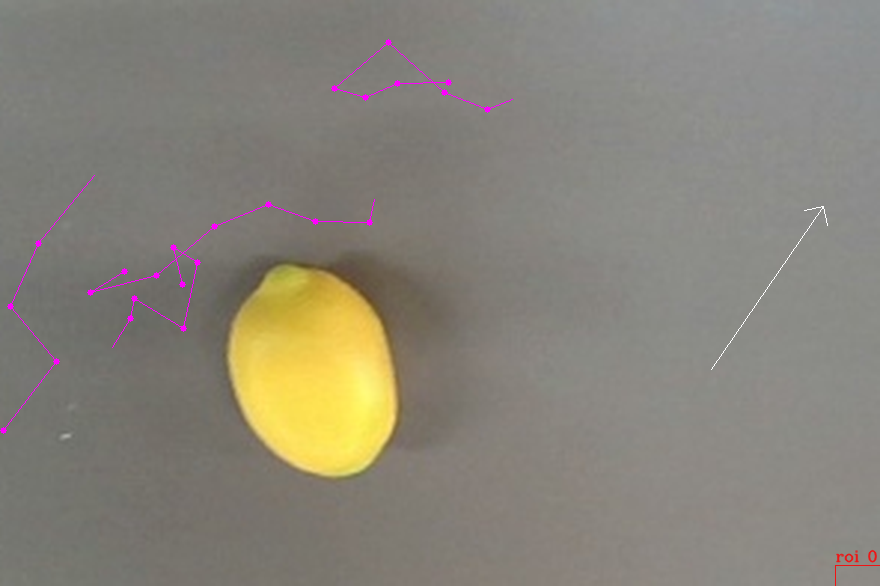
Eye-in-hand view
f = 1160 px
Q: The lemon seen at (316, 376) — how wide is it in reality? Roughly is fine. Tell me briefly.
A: Probably around 6 cm.
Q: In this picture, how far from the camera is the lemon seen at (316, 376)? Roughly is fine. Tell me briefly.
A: Approximately 45 cm.
